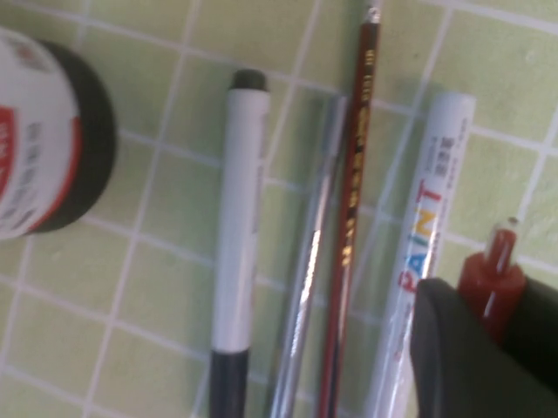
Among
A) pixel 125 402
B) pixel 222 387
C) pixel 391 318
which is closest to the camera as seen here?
pixel 391 318

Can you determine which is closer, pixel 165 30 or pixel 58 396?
pixel 165 30

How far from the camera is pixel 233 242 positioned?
0.689ft

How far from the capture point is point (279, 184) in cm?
21.7

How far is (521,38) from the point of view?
193 millimetres

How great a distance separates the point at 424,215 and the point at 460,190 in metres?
0.02

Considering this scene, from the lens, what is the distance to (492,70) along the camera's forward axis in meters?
0.20

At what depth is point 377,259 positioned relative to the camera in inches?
8.27

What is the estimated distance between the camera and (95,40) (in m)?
0.23

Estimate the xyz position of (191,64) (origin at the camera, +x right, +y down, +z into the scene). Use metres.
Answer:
(-0.034, -0.064, 0.222)

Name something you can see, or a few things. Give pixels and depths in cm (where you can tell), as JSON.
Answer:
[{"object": "dark red pencil", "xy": [353, 174], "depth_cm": 20.3}, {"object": "clear pen", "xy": [309, 260]}]

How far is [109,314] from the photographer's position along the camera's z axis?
239 mm

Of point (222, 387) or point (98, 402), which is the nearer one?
point (222, 387)

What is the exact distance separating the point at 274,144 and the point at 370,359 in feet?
0.48

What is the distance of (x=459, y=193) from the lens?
201 mm

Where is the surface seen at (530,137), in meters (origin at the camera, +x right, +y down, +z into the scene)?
(0.094, -0.028, 0.194)

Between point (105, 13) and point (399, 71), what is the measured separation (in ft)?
0.42

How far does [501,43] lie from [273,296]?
13.1 cm
